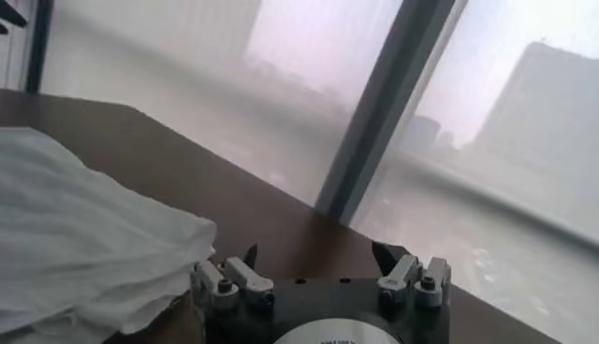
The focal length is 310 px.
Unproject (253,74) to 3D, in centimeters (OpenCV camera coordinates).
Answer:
(-14.7, -30.0, 91.7)

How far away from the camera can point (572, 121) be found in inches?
24.15

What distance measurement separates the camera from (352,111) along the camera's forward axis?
0.813 meters

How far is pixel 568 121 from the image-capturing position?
616mm

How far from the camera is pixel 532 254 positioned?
669mm

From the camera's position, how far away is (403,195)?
2.558 feet

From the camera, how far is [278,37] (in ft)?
2.831

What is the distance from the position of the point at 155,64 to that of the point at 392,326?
114.4 centimetres

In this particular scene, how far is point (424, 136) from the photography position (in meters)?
0.745

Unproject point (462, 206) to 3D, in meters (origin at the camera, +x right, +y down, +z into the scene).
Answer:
(0.373, 0.071, 0.721)

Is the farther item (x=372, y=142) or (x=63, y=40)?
(x=63, y=40)

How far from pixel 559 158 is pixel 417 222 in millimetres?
315

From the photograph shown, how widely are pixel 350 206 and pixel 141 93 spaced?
0.828m

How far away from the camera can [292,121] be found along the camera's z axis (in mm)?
889

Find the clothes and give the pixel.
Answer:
(75, 234)

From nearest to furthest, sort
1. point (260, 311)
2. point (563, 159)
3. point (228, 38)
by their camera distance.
point (260, 311) < point (563, 159) < point (228, 38)

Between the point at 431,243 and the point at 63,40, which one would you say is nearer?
the point at 431,243

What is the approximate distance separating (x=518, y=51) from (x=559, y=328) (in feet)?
1.985
